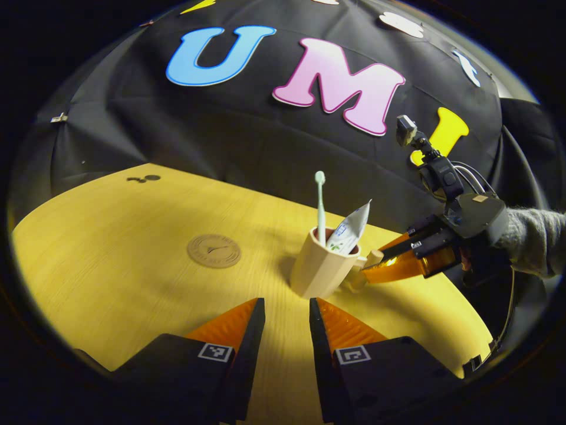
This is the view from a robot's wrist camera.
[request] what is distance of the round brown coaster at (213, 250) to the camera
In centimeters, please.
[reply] 29.4
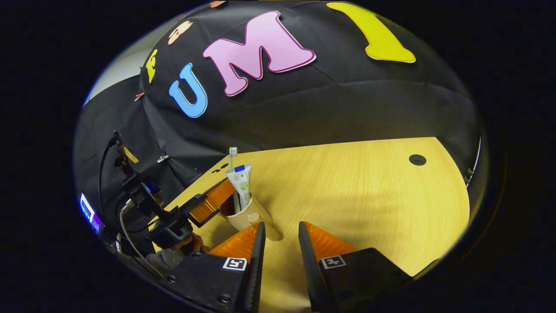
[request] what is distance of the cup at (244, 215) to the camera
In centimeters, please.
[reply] 20.4
